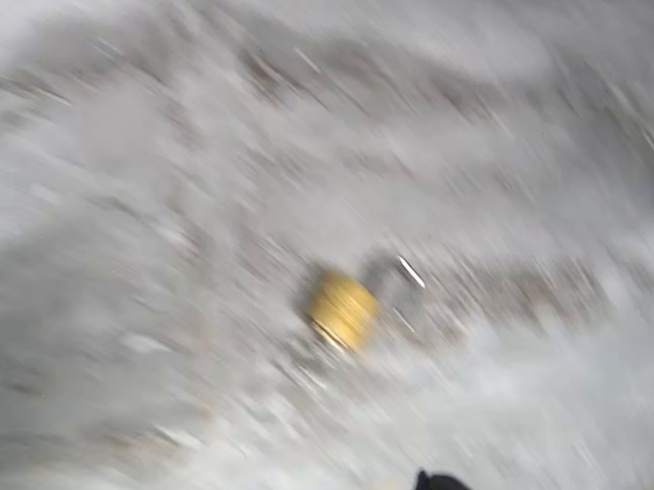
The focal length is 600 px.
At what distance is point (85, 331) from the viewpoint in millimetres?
243

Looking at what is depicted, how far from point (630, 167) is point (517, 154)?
0.056 m

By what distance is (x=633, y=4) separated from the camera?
15.59 inches

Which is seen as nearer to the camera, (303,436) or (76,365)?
(76,365)

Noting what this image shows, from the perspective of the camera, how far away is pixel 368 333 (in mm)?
288

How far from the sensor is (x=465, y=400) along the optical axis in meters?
0.294

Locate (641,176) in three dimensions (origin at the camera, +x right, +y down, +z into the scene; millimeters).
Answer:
(144, -34, 360)

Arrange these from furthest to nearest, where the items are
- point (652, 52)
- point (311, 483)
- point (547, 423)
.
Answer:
point (652, 52) > point (547, 423) > point (311, 483)

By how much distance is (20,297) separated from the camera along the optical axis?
0.777ft

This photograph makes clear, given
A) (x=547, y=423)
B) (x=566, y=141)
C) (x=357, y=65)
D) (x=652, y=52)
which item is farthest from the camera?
(x=652, y=52)

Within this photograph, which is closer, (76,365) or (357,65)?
(76,365)

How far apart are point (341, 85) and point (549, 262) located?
0.402 feet

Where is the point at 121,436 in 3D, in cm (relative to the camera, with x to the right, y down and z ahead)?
(-8.4, 7.4, 23.8)

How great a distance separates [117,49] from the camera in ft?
0.934

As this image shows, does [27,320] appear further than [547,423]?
No

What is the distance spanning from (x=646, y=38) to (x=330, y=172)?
199 mm

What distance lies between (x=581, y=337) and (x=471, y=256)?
0.055 m

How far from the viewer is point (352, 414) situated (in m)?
0.275

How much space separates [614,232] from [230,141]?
7.31 inches

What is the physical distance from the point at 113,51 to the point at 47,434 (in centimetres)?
17.5

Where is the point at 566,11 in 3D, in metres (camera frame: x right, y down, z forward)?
(0.123, -0.123, 0.381)

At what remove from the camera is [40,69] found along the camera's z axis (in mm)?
267

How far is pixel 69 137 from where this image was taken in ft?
0.863
